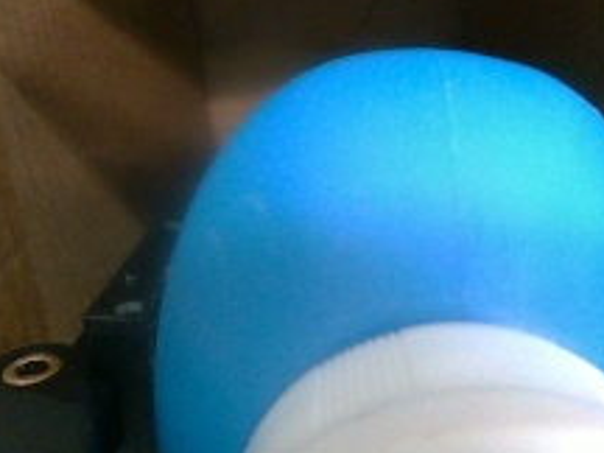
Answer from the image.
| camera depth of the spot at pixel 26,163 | 9 centimetres |
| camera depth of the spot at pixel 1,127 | 9 centimetres |
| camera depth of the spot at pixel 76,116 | 11 centimetres |
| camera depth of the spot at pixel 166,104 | 16 centimetres |
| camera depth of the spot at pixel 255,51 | 20 centimetres |
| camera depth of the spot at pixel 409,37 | 20 centimetres |
